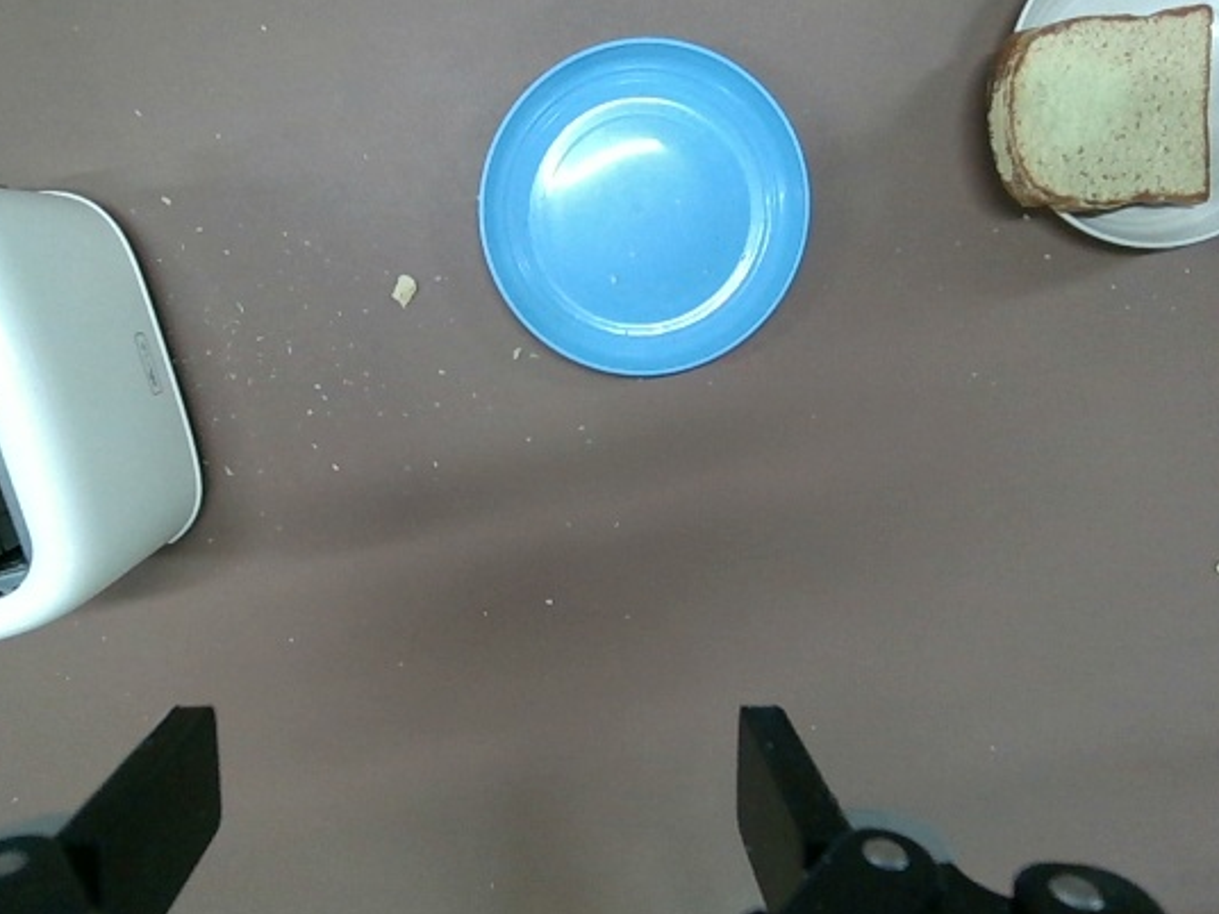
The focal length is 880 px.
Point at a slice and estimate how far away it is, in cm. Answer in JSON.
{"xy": [1099, 98], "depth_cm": 50.6}
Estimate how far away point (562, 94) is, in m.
0.523
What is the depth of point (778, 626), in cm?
59.2
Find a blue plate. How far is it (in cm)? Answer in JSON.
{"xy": [644, 189], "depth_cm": 53.8}
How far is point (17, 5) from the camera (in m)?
0.528
